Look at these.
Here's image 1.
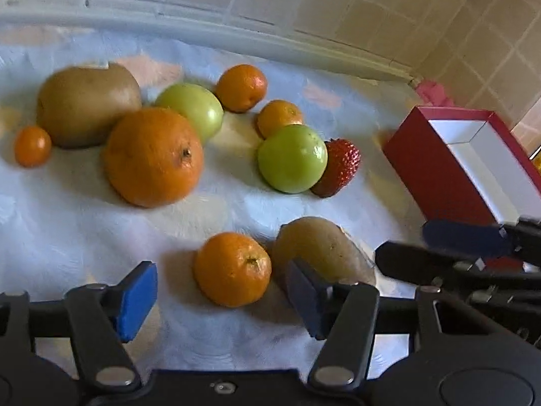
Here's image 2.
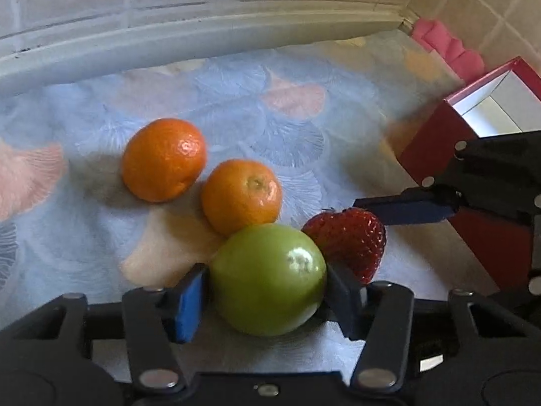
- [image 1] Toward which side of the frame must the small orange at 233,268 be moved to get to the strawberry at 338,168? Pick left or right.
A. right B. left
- A
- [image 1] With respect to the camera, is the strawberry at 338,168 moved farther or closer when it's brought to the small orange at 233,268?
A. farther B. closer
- B
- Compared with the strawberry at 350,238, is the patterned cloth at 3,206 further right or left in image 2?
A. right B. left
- B
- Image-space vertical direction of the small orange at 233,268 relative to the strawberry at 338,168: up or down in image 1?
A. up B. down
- B
